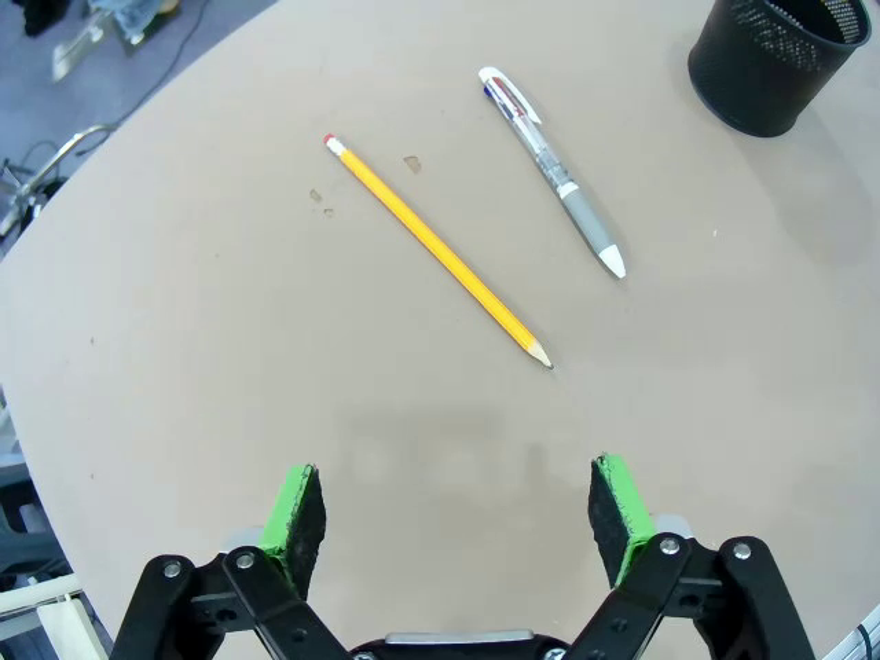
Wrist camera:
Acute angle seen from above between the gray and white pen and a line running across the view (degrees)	63°
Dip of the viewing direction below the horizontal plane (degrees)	79°
